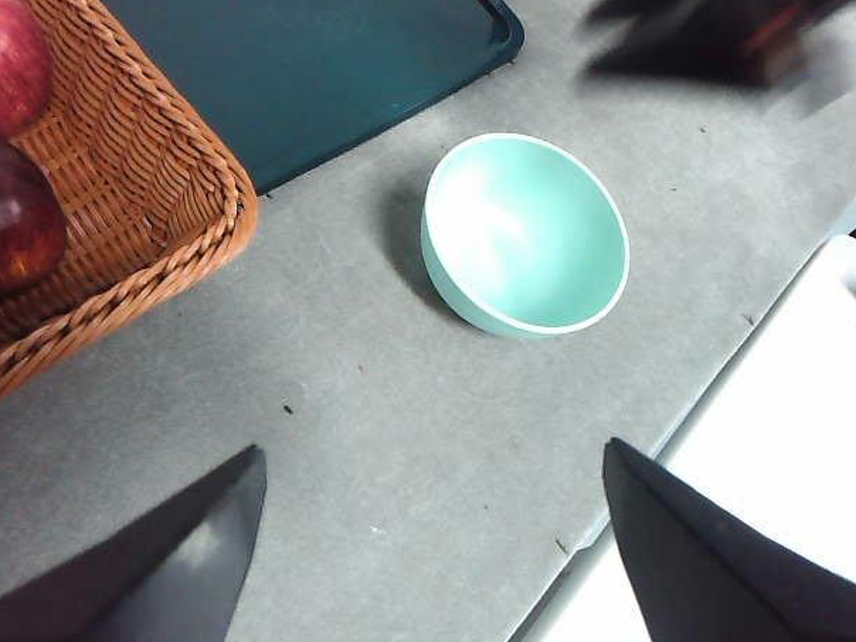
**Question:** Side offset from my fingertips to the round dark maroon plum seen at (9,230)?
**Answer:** Left 16.5cm.

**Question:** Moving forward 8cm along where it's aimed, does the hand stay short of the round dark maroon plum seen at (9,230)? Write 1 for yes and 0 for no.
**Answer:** 1

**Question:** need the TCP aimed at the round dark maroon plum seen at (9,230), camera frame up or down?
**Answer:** Up.

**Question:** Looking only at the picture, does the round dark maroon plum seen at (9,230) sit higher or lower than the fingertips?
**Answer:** Higher.

